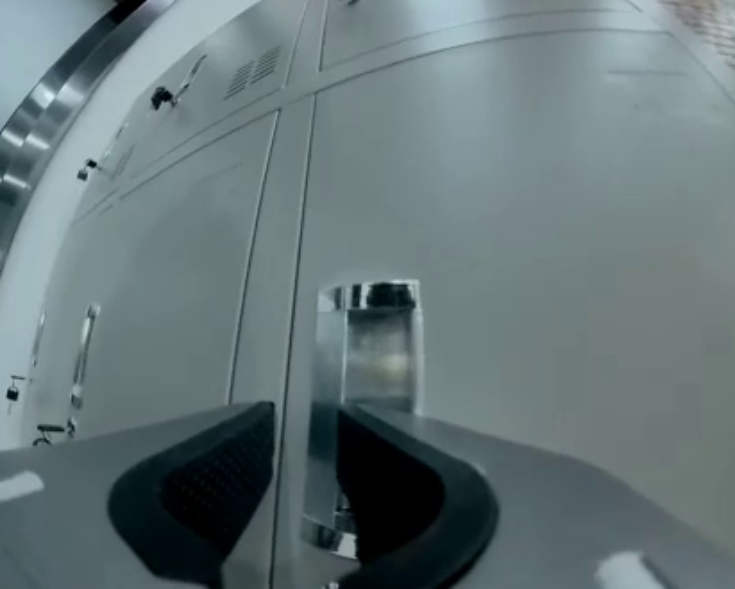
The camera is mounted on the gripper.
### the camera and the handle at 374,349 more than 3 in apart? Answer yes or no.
Yes

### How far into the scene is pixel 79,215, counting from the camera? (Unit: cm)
31.7 cm

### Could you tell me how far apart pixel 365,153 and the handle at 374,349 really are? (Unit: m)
0.105 m

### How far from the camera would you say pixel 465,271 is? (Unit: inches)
4.3 in

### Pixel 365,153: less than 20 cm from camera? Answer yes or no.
Yes

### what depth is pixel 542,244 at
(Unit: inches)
4.0 in

